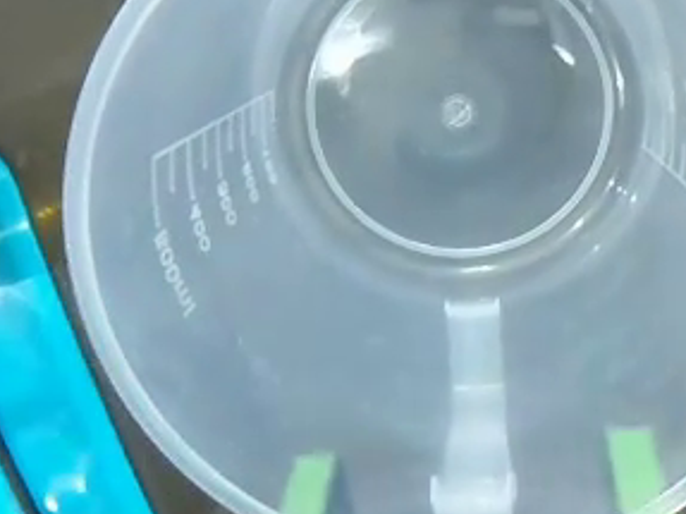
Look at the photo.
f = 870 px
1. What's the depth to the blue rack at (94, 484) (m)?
~0.240 meters
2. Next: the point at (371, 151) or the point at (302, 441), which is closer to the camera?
The point at (302, 441)
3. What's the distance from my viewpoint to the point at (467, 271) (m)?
~0.200 meters
